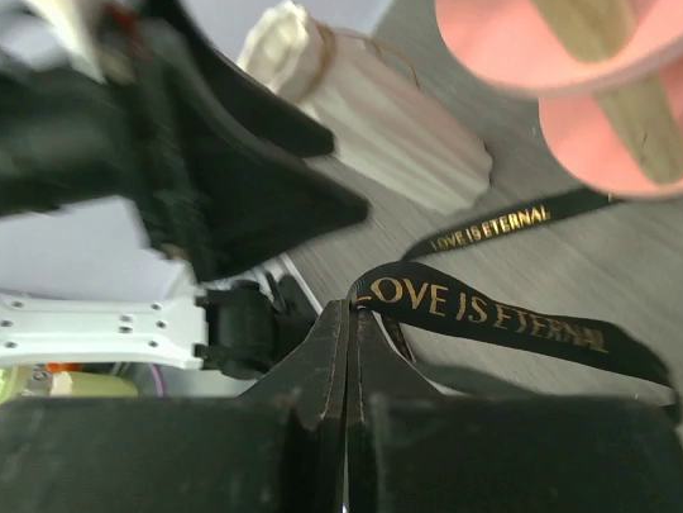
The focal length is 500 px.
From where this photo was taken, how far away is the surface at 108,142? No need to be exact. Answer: The depth is 8 in.
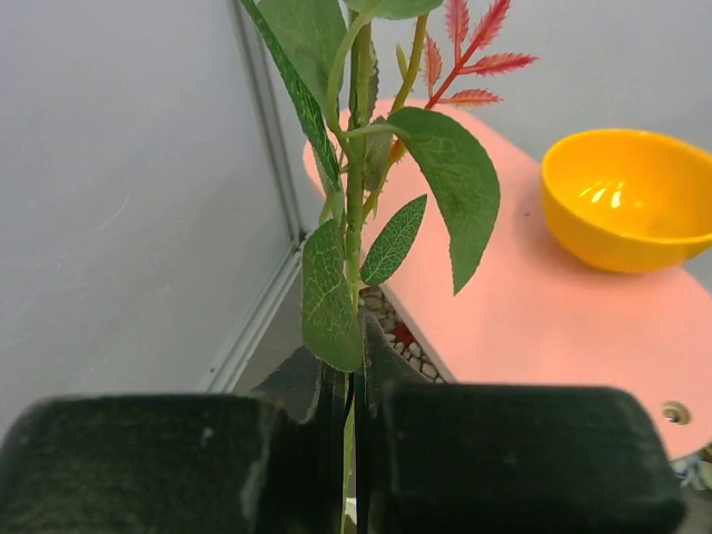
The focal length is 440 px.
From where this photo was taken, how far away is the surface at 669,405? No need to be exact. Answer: The depth is 9 in.
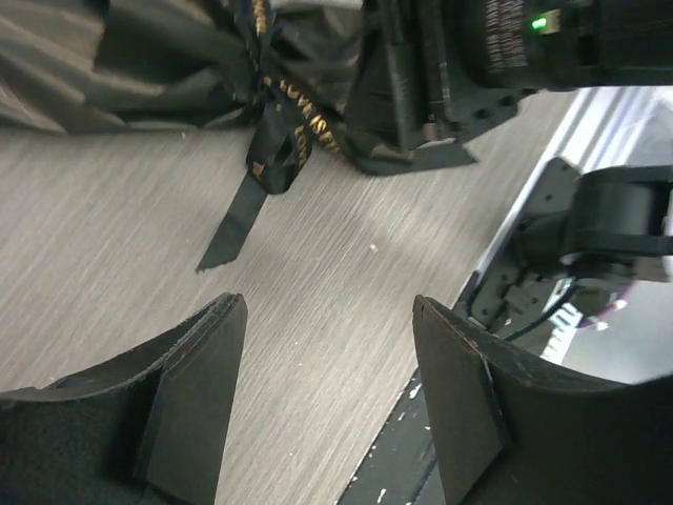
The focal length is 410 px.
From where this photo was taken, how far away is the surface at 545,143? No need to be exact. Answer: The depth is 17 in.
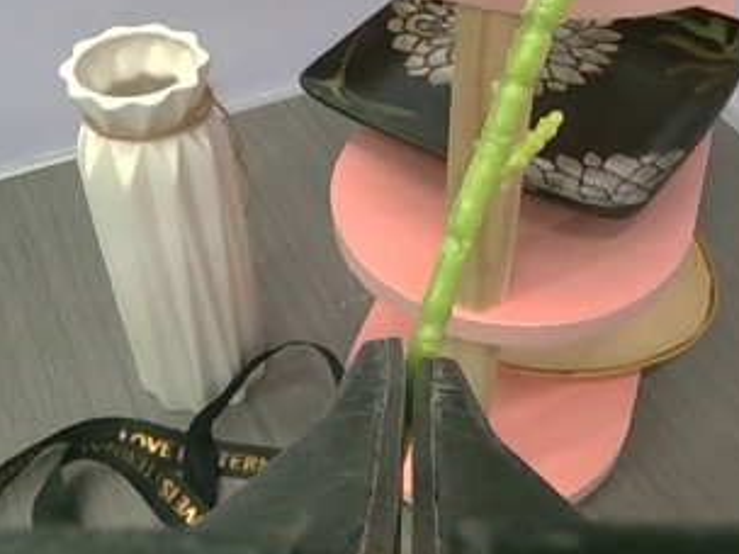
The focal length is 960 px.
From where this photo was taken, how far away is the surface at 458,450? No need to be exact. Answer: The depth is 4 in.
